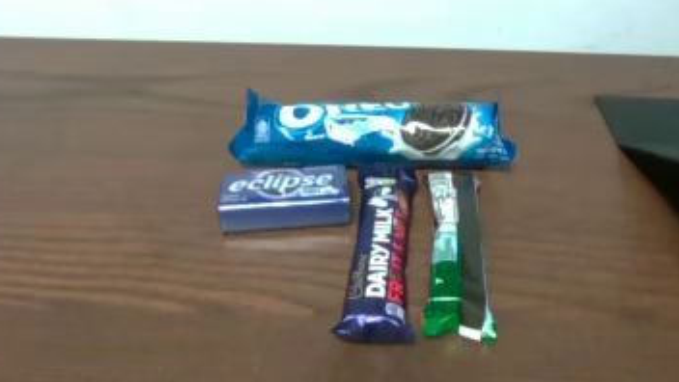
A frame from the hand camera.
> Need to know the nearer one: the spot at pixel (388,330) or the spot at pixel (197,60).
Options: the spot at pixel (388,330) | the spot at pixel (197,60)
the spot at pixel (388,330)
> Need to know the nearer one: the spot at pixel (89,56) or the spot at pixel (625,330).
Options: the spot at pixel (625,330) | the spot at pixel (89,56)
the spot at pixel (625,330)
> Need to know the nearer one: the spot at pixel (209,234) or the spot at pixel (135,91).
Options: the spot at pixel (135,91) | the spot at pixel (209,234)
the spot at pixel (209,234)
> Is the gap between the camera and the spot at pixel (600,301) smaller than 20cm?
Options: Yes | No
No
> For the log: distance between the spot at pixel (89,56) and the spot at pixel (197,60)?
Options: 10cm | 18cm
10cm
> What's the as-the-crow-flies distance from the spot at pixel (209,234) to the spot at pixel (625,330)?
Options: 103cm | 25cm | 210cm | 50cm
25cm
